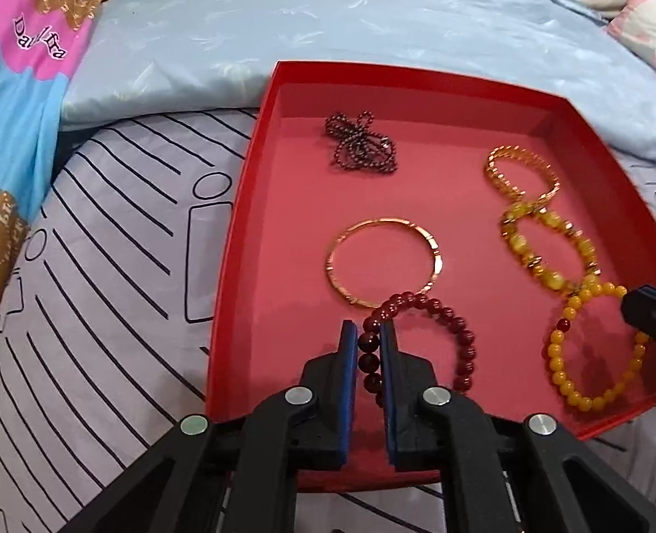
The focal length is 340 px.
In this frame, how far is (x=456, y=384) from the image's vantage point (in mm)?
142

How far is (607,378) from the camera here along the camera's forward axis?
0.137 meters

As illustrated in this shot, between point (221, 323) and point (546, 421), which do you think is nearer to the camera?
point (546, 421)

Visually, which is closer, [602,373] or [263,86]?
[602,373]

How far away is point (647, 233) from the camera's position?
0.144 meters

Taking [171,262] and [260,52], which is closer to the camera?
[171,262]

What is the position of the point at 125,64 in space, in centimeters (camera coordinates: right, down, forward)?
(-19.0, -17.4, 22.9)

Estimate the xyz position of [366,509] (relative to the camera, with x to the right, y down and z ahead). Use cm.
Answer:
(1.3, 10.1, 11.6)

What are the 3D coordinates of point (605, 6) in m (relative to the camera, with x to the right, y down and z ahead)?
(0.825, -0.786, 0.543)

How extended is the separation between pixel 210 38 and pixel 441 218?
0.861 ft

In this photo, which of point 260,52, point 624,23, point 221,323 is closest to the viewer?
point 221,323

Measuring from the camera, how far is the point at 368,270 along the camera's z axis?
176 mm

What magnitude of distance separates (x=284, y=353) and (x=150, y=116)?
0.766 ft

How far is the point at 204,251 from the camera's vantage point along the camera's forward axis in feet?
0.594

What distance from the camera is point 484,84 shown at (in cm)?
21.2

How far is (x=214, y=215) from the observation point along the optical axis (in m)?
0.195

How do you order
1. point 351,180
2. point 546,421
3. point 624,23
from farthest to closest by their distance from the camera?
1. point 624,23
2. point 351,180
3. point 546,421

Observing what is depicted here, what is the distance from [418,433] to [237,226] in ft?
0.332

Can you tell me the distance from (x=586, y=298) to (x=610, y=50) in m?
0.728

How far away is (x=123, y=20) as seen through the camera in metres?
0.307

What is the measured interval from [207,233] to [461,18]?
1.347ft

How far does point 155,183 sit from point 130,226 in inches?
1.48

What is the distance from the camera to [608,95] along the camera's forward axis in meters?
0.273
